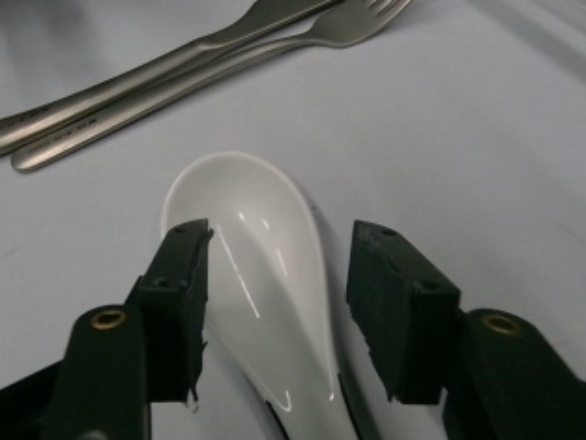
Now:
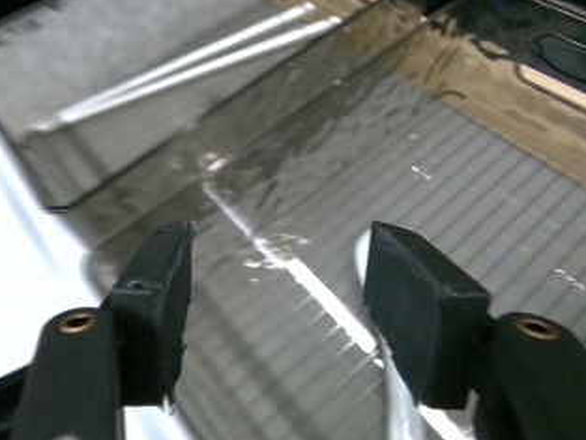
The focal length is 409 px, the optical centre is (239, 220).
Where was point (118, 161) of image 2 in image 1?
out of view
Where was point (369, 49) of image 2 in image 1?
out of view
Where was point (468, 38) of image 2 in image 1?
out of view
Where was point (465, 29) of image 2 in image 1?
out of view
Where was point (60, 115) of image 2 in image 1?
out of view
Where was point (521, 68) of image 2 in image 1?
out of view
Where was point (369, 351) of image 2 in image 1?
out of view
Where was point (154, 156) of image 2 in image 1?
out of view
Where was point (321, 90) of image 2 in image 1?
out of view
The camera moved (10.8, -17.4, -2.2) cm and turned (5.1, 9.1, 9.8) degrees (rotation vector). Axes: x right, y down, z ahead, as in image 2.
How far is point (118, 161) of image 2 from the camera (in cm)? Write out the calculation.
In image 1: out of view, so can't triangulate
Depth by eye ≈ 28.2 cm
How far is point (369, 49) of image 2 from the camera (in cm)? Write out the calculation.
In image 1: out of view, so can't triangulate
Depth by eye ≈ 23.9 cm
